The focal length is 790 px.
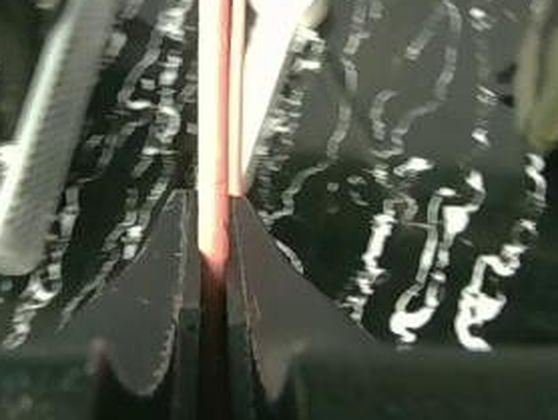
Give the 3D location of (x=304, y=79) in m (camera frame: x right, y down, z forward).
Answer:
(0.019, -0.103, 0.615)

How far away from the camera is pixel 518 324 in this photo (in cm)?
49.4

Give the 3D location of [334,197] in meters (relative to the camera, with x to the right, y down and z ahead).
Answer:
(0.038, -0.010, 0.566)

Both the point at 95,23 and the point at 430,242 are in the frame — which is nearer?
the point at 430,242

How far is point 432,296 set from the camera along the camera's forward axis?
0.517 meters

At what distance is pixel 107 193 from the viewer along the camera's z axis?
632 millimetres

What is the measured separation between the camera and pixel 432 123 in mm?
564

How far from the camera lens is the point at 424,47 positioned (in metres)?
0.592

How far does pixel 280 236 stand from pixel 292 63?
14.7cm

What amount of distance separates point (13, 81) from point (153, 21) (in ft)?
0.532

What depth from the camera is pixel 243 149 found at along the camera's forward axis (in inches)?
23.22

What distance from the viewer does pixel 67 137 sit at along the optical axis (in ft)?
2.018

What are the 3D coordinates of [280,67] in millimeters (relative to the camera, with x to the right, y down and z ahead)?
(0, -111, 607)

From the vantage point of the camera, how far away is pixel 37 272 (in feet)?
2.045

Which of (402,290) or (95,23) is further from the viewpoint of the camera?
(95,23)

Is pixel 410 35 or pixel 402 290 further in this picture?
pixel 410 35

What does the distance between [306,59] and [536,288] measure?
24.8 centimetres

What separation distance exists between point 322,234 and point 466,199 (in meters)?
0.100

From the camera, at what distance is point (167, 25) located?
686mm

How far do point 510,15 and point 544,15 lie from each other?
0.308ft

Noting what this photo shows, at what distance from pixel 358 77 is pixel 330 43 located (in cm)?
4.2

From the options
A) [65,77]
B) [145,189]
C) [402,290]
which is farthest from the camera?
[145,189]

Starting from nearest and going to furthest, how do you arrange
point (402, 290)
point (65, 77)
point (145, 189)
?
point (402, 290)
point (65, 77)
point (145, 189)
